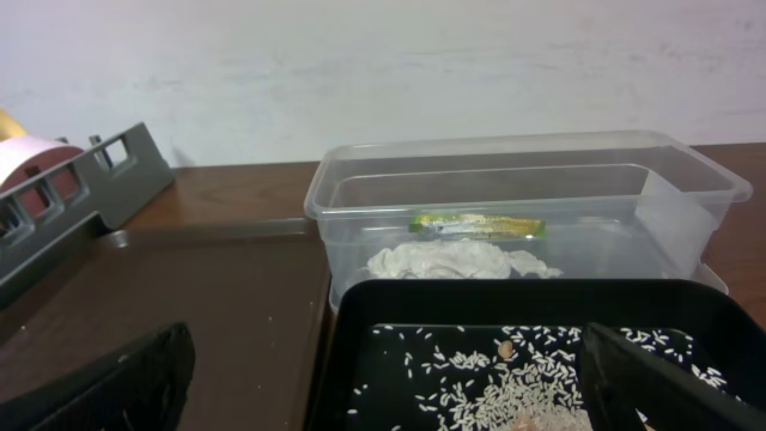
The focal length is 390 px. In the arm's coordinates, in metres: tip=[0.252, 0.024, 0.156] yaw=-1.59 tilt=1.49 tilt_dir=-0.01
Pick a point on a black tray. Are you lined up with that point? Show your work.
Black tray: at (676, 305)
Spot straight below the gripper: below the picture
Error right in the picture ≈ 0.201 m
Error up in the picture ≈ 0.149 m
Picture right, in the arm's axes = (cos(yaw), sin(yaw)) = (cos(-1.59), sin(-1.59)) = (-0.019, -1.000)
Picture up, in the arm's axes = (-sin(yaw), cos(yaw)) = (1.000, -0.019)
Move = error right × picture right + error up × picture up = 0.201 × (-0.019, -1.000) + 0.149 × (1.000, -0.019) = (0.145, -0.204) m
New position = tip + move = (0.252, 0.024) + (0.145, -0.204) = (0.397, -0.180) m
Distance to move = √(0.145² + (-0.204)²) = 0.250 m
Lined up (within 0.02 m)? 0.250 ≥ 0.02, so no
